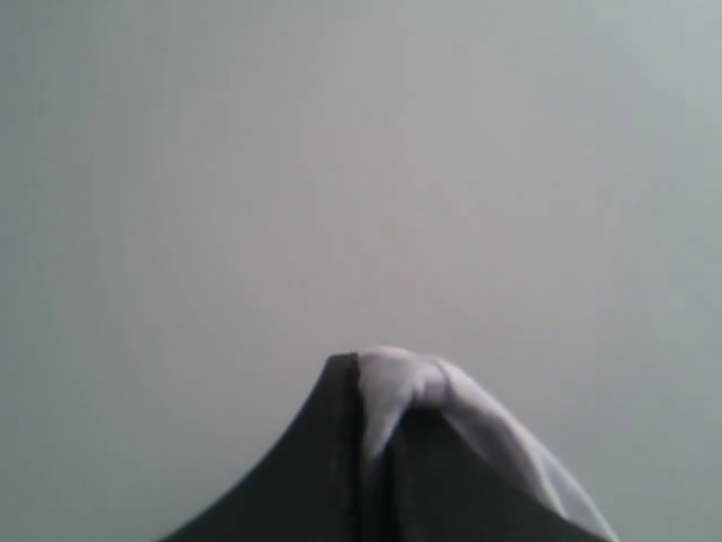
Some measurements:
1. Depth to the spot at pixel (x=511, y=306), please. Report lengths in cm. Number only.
48.9
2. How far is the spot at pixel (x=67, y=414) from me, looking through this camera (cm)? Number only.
46.4
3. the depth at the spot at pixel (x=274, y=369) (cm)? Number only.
47.5
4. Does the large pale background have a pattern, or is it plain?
Plain, no pattern
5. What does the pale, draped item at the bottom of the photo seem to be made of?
Fabric, it seems
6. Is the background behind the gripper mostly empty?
Yes, mostly empty
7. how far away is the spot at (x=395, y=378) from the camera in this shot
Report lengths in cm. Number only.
10.2
